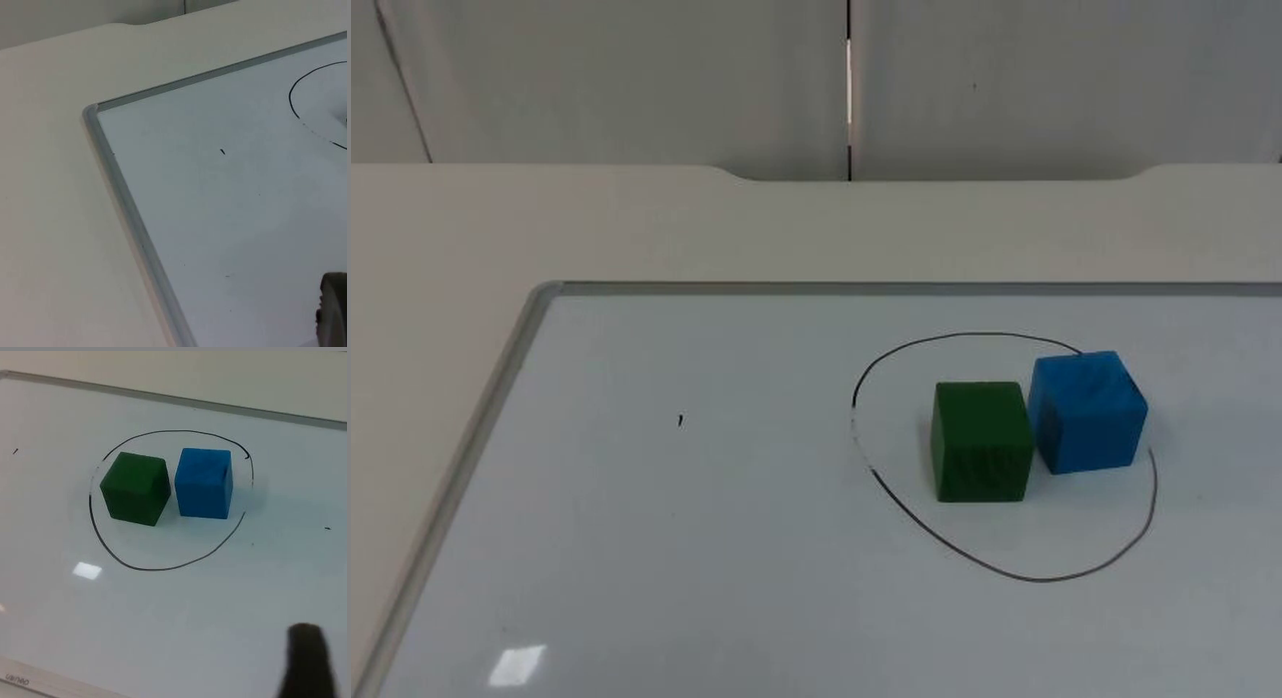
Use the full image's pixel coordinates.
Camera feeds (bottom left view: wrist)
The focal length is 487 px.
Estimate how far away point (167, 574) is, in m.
0.452
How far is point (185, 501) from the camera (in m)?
0.476
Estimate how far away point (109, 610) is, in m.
0.431
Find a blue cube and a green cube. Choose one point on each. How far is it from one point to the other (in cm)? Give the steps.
Blue cube: pixel (204, 482), depth ≈ 45.3 cm
Green cube: pixel (136, 487), depth ≈ 45.8 cm
Gap across the image ≈ 6.4 cm
Depth gap = 45.8 − 45.3 = 0.5 cm
Total distance = √(gap across the image² + depth gap²) = √(6.4² + 0.5²) = 6.4 cm
